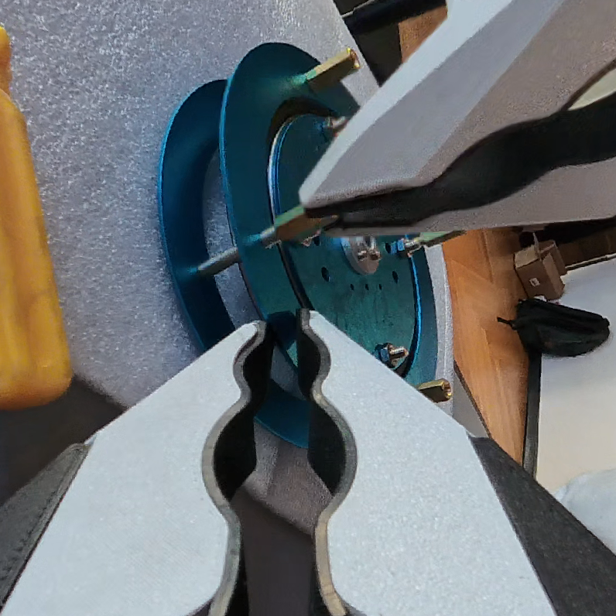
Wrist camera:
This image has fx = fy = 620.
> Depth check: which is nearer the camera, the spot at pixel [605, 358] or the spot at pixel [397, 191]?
the spot at pixel [397, 191]
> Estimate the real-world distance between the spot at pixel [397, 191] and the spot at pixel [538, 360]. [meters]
about 3.580 metres
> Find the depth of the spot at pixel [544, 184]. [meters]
about 0.133 metres
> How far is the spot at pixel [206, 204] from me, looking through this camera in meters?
about 0.174 metres
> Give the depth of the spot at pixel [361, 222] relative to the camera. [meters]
about 0.140 metres
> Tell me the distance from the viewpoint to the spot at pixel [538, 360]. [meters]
about 3.472 metres
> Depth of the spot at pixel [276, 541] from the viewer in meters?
about 0.167 metres
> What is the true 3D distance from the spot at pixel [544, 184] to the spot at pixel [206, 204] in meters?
about 0.087 metres
